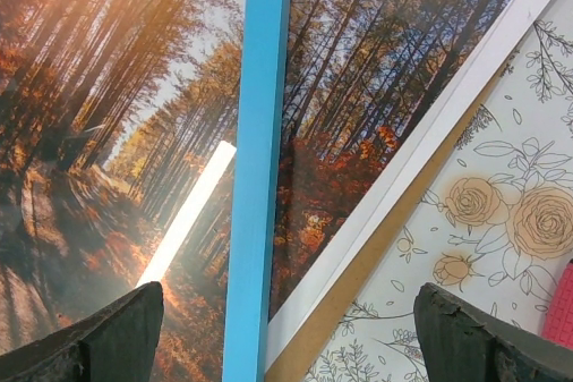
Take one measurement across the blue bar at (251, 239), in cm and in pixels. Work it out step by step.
Physical size ≈ 2.2 cm
Edges: (231, 238), (272, 241)
Size in the image = √((272 - 231)² + (241 - 238)²) = 41 px
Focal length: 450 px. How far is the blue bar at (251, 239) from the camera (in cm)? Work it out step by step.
Distance from the camera = focal length × physical size / size in the image = 450 × 2.2 / 41 = 24.1 cm
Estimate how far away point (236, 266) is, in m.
0.241
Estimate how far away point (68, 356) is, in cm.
8.9
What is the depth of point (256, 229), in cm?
23.8
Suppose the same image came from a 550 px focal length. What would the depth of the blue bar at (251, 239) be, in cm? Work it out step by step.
Distance from the camera = focal length × physical size / size in the image = 550 × 2.2 / 41 = 29.5 cm
